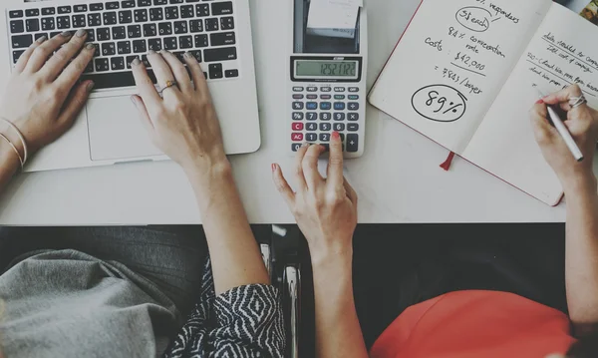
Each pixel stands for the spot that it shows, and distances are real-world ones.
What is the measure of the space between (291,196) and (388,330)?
10.8 inches

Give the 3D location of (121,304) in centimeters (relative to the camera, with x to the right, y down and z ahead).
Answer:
(-26, 18, 73)

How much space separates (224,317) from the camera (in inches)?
28.4

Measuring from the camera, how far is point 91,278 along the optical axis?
81cm

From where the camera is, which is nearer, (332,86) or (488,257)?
(332,86)

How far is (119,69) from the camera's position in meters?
0.74

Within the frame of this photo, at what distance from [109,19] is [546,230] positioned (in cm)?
84

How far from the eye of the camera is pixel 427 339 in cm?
72

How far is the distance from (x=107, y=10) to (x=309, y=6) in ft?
0.96

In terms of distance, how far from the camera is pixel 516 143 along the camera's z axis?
2.38ft

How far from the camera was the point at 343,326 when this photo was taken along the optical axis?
0.74 m

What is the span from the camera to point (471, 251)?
882 mm

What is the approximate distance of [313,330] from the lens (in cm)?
89

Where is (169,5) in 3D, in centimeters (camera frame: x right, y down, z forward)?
(-19, -25, 73)

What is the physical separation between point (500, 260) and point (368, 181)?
0.94ft

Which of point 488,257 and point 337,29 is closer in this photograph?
point 337,29

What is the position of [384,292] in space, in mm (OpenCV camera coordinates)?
(155, 207, 929)

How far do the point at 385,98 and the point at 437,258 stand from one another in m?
0.33

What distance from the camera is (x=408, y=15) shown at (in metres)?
0.76

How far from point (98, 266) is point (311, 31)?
1.66ft
